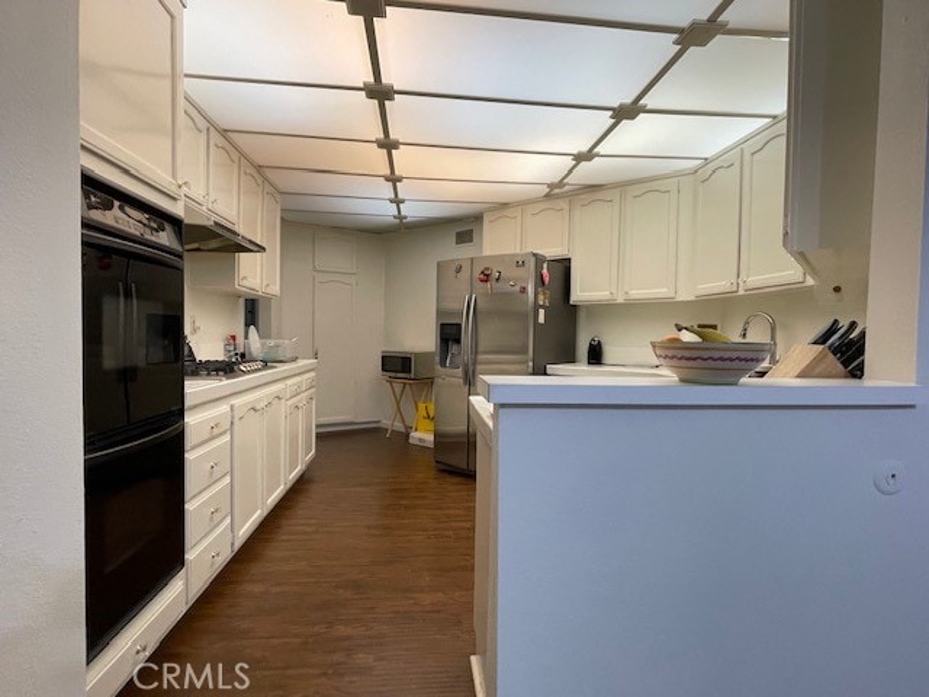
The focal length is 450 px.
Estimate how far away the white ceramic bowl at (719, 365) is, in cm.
81.3
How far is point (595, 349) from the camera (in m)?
3.805
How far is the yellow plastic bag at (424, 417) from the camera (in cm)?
477.0
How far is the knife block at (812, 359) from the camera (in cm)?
104.5
